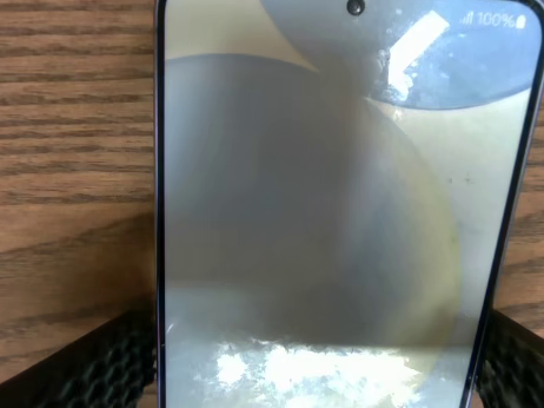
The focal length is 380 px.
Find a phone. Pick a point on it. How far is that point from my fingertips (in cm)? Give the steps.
Where the fingertips would meet: pixel (298, 332), depth ≈ 9.5 cm
Phone: pixel (350, 93), depth ≈ 7.3 cm
Forward = object depth - fingertip depth = 7.3 - 9.5 = -2.2 cm
Right of the fingertips ≈ 1.0 cm
Down from the fingertips ≈ -5.3 cm
Distance = sqrt(forward^2 + right^2 + down^2) = sqrt((-2.2)^2 + 1.0^2 + (-5.3)^2) = 5.8 cm
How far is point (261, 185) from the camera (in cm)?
7.8
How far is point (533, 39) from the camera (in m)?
0.071
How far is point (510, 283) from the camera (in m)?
0.094
